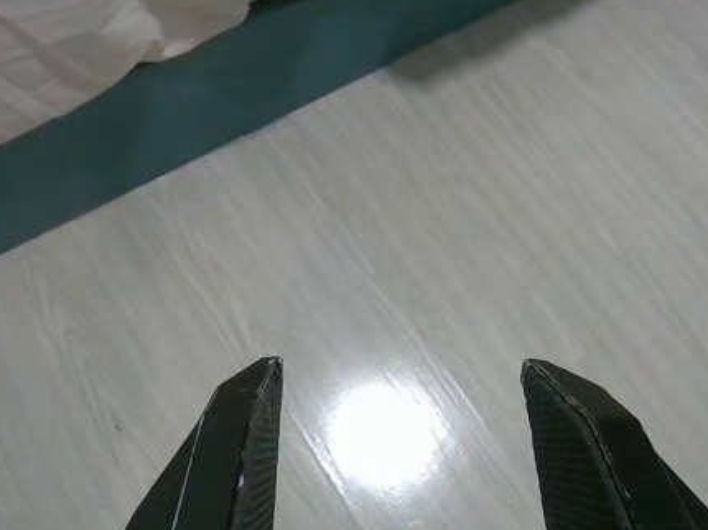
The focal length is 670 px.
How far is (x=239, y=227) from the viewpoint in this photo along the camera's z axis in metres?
0.76

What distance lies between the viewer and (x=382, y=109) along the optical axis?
0.83m

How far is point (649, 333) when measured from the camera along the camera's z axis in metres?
0.73

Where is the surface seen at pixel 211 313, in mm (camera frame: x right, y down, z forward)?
(-155, 53, 717)

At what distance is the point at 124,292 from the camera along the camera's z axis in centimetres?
72.3

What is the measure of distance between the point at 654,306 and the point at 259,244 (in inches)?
17.81

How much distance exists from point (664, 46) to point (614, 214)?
27.4 cm

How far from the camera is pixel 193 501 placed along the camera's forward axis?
0.07 meters

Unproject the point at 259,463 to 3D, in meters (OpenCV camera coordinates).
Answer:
(-0.013, 0.026, 0.087)

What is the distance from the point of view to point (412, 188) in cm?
78.6

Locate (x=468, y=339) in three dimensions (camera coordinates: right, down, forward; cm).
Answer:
(12.4, 8.1, 71.4)

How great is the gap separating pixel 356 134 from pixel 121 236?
30.2 cm

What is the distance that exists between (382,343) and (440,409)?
9.3 cm

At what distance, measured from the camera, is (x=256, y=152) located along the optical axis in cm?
79.9

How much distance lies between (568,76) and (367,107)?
10.54 inches

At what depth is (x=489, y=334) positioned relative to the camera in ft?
2.35

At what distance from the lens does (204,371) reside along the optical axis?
695 millimetres

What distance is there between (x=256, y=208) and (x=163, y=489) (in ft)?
2.31
